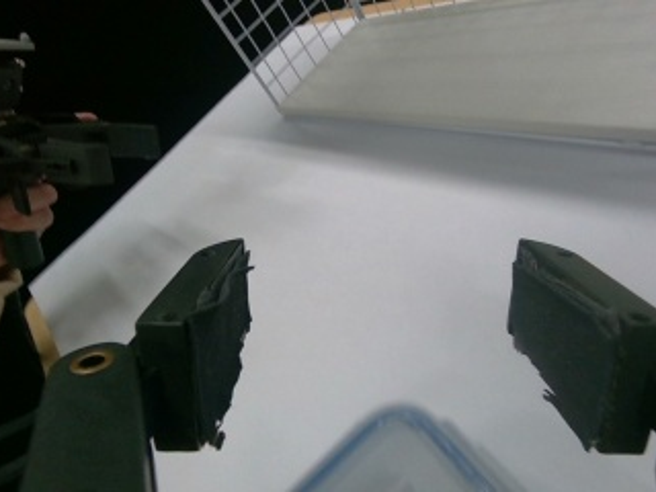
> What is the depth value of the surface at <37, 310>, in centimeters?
Around 50.1 centimeters.
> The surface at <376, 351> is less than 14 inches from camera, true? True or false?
true
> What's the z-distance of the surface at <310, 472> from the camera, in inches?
I'd say 8.6 inches.
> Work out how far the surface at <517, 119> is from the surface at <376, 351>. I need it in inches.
It comes to 6.7 inches.
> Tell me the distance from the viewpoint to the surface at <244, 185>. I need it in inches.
The camera is 16.9 inches from the surface at <244, 185>.
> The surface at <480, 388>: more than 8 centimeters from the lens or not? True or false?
true
